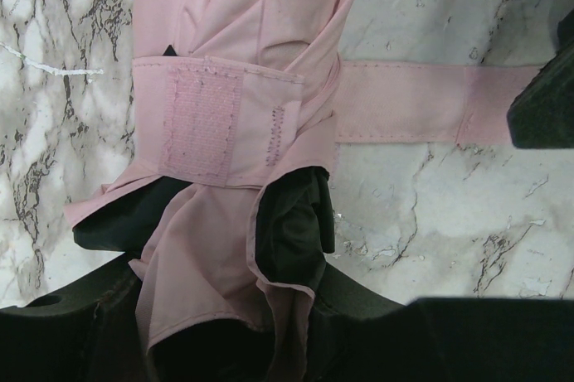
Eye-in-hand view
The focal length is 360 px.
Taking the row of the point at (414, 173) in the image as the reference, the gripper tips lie below it.
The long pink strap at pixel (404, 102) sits 5.3 inches from the camera.
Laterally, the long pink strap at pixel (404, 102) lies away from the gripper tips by 2.7 inches to the right.
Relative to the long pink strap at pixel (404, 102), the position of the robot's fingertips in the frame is lower.
